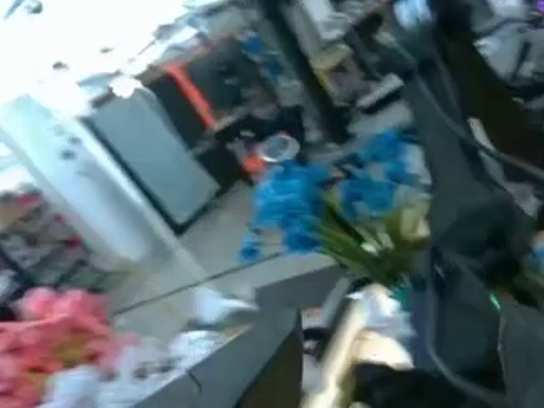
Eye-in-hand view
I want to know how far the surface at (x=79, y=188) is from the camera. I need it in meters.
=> 5.899
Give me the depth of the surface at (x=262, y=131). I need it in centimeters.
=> 464.8
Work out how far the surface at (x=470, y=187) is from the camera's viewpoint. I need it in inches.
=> 15.7
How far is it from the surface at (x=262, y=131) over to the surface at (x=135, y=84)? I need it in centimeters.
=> 176.3
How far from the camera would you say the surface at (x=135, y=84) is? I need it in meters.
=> 5.727
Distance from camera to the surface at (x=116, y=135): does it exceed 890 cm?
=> nope
